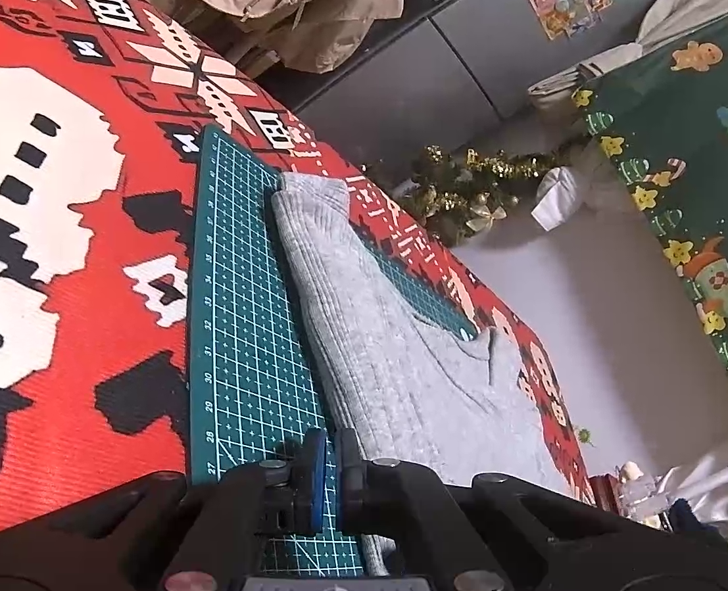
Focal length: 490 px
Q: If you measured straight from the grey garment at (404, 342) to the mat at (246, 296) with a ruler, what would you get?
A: Approximately 0.083 m
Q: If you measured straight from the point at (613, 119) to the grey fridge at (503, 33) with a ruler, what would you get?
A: Approximately 0.431 m
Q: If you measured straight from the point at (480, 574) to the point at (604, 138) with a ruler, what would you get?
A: Approximately 1.414 m
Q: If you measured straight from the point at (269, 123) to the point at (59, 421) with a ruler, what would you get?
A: Approximately 0.242 m
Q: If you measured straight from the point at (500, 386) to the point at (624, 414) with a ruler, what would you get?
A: Approximately 0.958 m
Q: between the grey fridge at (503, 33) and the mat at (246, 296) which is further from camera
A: The grey fridge
